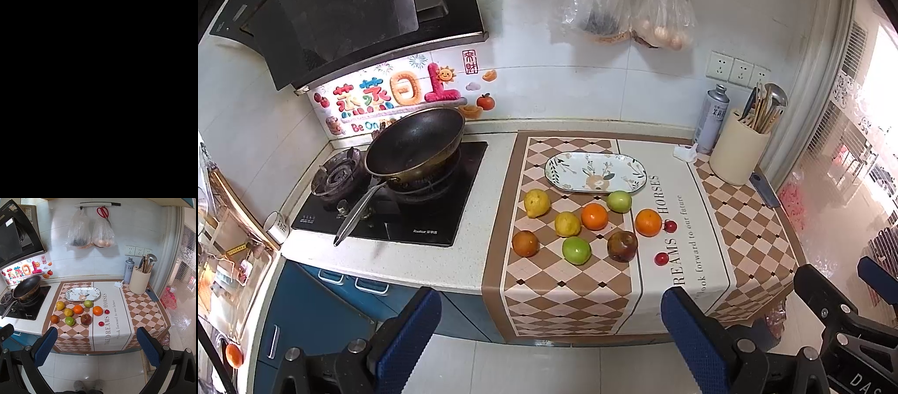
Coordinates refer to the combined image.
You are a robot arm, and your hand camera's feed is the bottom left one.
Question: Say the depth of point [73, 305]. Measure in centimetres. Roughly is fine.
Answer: approximately 66 cm

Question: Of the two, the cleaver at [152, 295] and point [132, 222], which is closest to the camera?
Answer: point [132, 222]

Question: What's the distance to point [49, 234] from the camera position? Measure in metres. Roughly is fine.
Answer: approximately 0.57 m

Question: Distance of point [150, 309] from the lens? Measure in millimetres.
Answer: approximately 621 mm

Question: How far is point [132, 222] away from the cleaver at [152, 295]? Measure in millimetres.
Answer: approximately 631 mm

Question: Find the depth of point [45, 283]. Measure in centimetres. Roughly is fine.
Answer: approximately 89 cm

